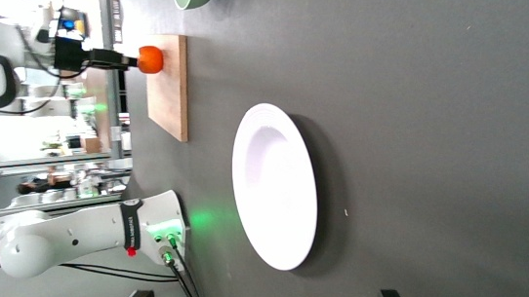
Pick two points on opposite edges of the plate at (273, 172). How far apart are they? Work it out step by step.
Physical span ≈ 21.6 cm
Opposite edges: (262, 103), (286, 270)
Apparent span = √((286 − 262)² + (270 − 103)²) = 169 px
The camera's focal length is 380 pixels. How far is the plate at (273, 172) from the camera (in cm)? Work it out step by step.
Depth = focal length × physical span / apparent span = 380 × 21.6 / 169 = 48.6 cm
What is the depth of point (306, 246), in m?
0.44
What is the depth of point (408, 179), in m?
0.34
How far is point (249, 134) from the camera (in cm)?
54.0
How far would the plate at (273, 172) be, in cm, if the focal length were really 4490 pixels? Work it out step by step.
Depth = focal length × physical span / apparent span = 4490 × 21.6 / 169 = 573.9 cm
